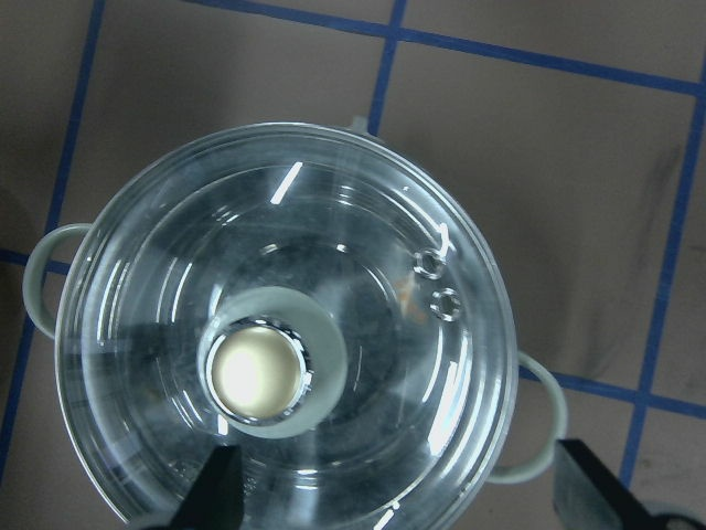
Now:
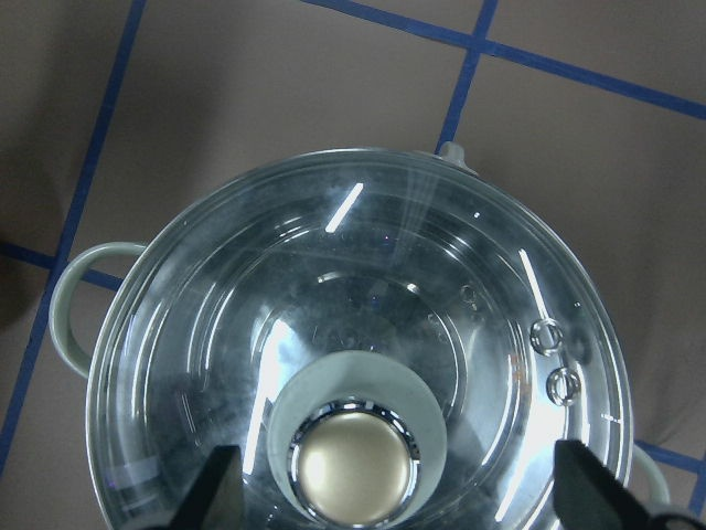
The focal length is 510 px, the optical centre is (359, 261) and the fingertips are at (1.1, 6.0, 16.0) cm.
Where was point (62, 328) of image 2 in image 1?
[33, 301]
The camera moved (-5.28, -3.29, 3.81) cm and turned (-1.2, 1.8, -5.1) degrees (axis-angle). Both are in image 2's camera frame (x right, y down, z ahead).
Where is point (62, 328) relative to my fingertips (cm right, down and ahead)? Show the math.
In image 1: (33, 301)
Lens distortion: small
Corrected for the turn = (33, 301) rotated by (1.2, -1.8, 5.1) degrees = (8, 261)
Disparity in y = 261 - 328 = -67 px
Pixels from centre = 261 - 261 = 0 px
Depth = (focal length · move down - pixels from centre · move ahead) / disparity = (510 · (-3.29) - 0 · 3.81) / (-67) = (-1677.9 - 0) / (-67) = -1677.9 / (-67) = 25.0 cm
Right of the camera = (x - centre x) · depth / focal length = (62 - 359) · 25.0 / 510 = -14.6 cm
Down from the camera = (y - centre y) · depth / focal length = (328 - 261) · 25.0 / 510 = 3.3 cm
Offset = (right, down, depth) - fingertips = (-14.6, 3.3, 25.0) - (1.1, 6.0, 16.0) = (-15.7, -2.7, 9.0) cm
Would closing now pinch that exact spot? no
